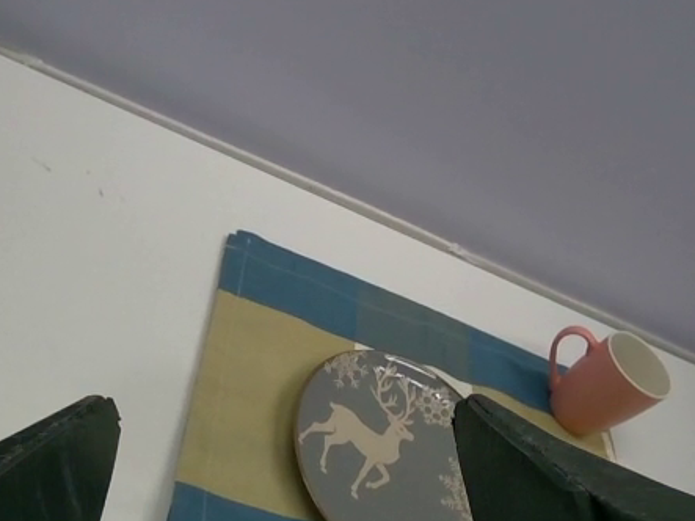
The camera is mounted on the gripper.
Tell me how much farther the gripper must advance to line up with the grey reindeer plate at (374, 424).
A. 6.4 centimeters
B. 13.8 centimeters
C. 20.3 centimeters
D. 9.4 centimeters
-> C
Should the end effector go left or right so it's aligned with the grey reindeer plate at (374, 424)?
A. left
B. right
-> B
